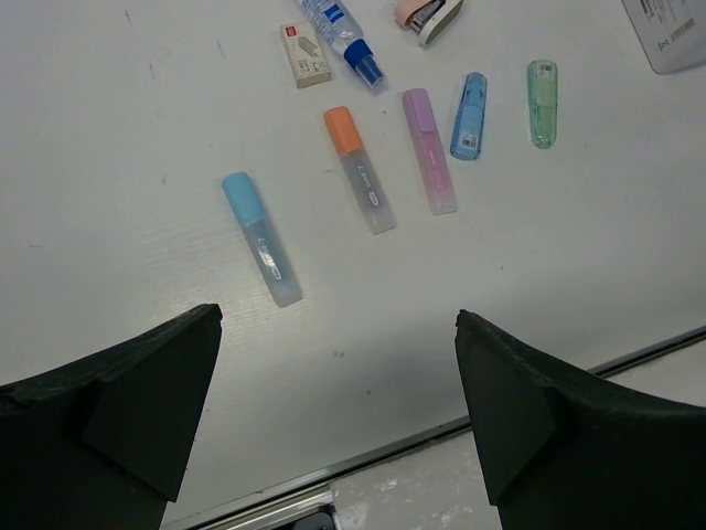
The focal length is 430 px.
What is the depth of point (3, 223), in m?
0.353
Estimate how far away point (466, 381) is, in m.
0.134
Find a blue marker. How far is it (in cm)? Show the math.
Position in the image: (241, 192)
Edges: (233, 174), (290, 302)
Size in the image = sqrt((290 - 233)^2 + (302 - 174)^2) = 140 px
Physical size: about 11.7 cm
Depth = focal length * physical size / size in the image = 430 * 11.7 / 140 = 35.9 cm
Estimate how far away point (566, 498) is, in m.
0.072
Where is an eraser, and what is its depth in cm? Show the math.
Position in the image: (310, 66)
Edges: (296, 23), (315, 83)
Size in the image = sqrt((315 - 296)^2 + (83 - 23)^2) = 63 px
Physical size: about 5.6 cm
Depth = focal length * physical size / size in the image = 430 * 5.6 / 63 = 38.2 cm
